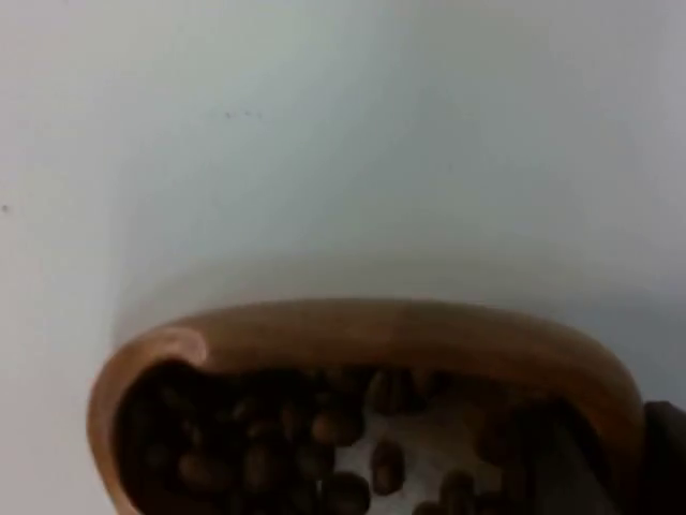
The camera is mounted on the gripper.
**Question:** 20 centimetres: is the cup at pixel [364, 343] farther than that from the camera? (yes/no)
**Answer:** no

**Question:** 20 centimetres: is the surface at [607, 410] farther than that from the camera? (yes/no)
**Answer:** no

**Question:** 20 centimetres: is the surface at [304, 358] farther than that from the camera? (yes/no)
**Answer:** no

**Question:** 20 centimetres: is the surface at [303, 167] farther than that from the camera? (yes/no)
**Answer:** no

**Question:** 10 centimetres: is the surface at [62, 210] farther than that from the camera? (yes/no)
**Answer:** yes

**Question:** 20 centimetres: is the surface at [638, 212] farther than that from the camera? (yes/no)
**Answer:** no

